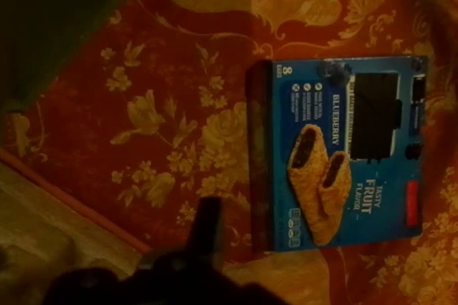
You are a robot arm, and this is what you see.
Q1. will need to grip the blue box at (344, 146), how wide is it
A1. 16.6 cm.

Q2. At what distance from the camera does the blue box at (344, 146) appear?
A2. 52.3 cm.

Q3. camera to the orange-red patterned mat at (188, 146) distance pls
A3. 52.0 cm.

